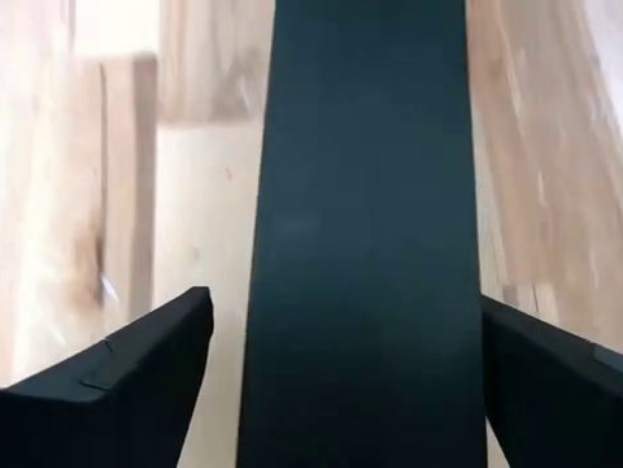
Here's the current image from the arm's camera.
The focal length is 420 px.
I want to know how far the point at [92, 39] is from the camera.
16.3 cm
Is the point at [155, 363] less than 15 cm from the camera? Return a boolean.
true
camera to the point at [609, 299] distance pls
14.3 cm
Quick one: the point at [483, 44] or the point at [384, 191], which is farther out from the camera?
the point at [483, 44]
is the camera less than 20 cm away from the point at [506, 216]
Return a boolean.
true
What's the distance to the point at [509, 382] from the camera position?
8.4 cm
